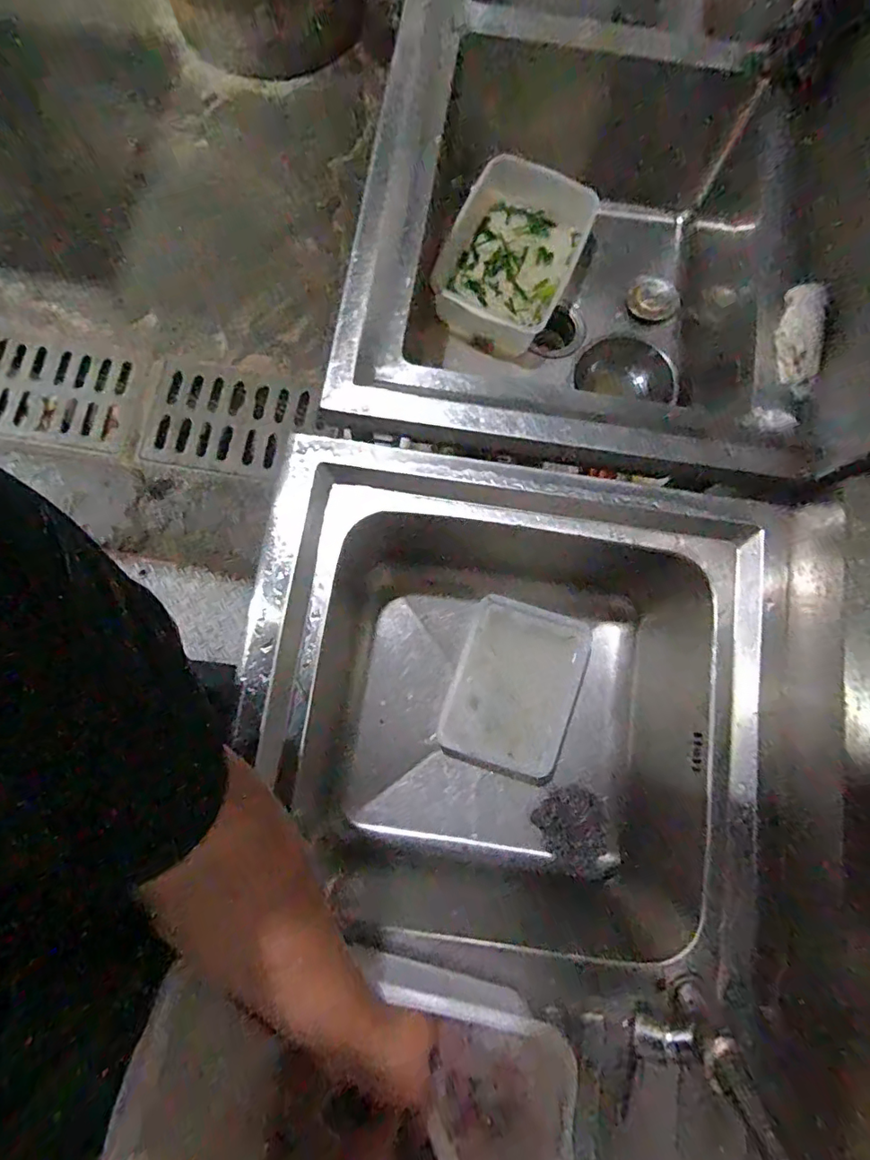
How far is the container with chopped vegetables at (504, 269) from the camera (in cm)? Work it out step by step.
Edges: (553, 169), (467, 342)
True size ≈ 29.5 cm
Size in the image = √((553 - 467)² + (342 - 169)²) = 193 px
Focal length ≈ 540 px
Distance = focal length · true size / size in the image = 540 · 29.5 / 193 = 82.5 cm
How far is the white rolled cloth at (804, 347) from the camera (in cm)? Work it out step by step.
Edges: (807, 282), (795, 397)
True size ≈ 13.1 cm
Size in the image = √((807 - 795)² + (397 - 282)²) = 116 px
Distance = focal length · true size / size in the image = 540 · 13.1 / 116 = 61.0 cm
